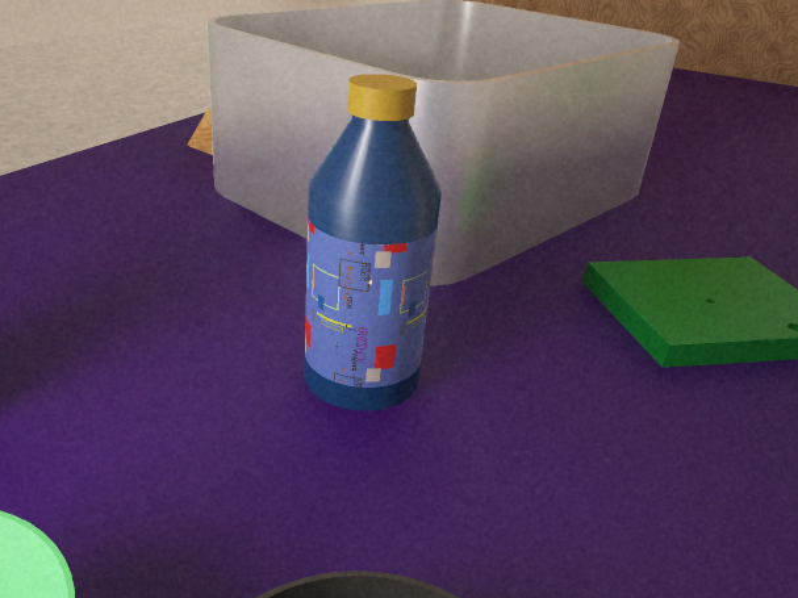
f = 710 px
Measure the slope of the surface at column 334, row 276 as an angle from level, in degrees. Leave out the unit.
90
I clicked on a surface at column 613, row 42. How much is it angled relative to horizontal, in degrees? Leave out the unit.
90
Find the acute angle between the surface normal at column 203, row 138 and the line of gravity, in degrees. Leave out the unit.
48
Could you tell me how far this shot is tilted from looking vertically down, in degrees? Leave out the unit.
61
